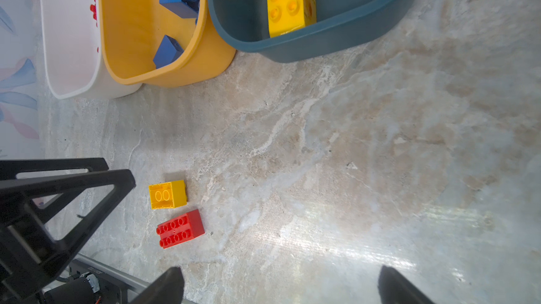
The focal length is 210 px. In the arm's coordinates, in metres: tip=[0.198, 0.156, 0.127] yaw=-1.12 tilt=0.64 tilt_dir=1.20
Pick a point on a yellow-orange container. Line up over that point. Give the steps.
Yellow-orange container: at (137, 22)
Spot straight below the gripper: (334, 214)
Offset right in the image ≈ -0.246 m
Offset up in the image ≈ 0.217 m
Image right, in the arm's axes = (cos(yaw), sin(yaw)) = (cos(-1.12), sin(-1.12)) = (0.436, -0.900)
Image up, in the arm's axes = (-sin(yaw), cos(yaw)) = (0.900, 0.436)
Move = offset right × image right + offset up × image up = -0.246 × (0.436, -0.900) + 0.217 × (0.900, 0.436) = (0.088, 0.316) m
Target = tip + move = (0.198, 0.156) + (0.088, 0.316) = (0.286, 0.472) m
Length of the move = √(0.088² + 0.316²) = 0.328 m
Lined up before moving (within 0.02 m)? 0.328 ≥ 0.02, so no
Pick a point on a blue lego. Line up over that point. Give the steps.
Blue lego: at (170, 51)
Spot straight below the gripper: (334, 214)
Offset right in the image ≈ -0.198 m
Offset up in the image ≈ 0.176 m
Image right, in the arm's axes = (cos(yaw), sin(yaw)) = (cos(-1.12), sin(-1.12)) = (0.436, -0.900)
Image up, in the arm's axes = (-sin(yaw), cos(yaw)) = (0.900, 0.436)
Move = offset right × image right + offset up × image up = -0.198 × (0.436, -0.900) + 0.176 × (0.900, 0.436) = (0.072, 0.255) m
Target = tip + move = (0.198, 0.156) + (0.072, 0.255) = (0.270, 0.411) m
Length of the move = √(0.072² + 0.255²) = 0.265 m
Lined up before moving (within 0.02 m)? 0.265 ≥ 0.02, so no
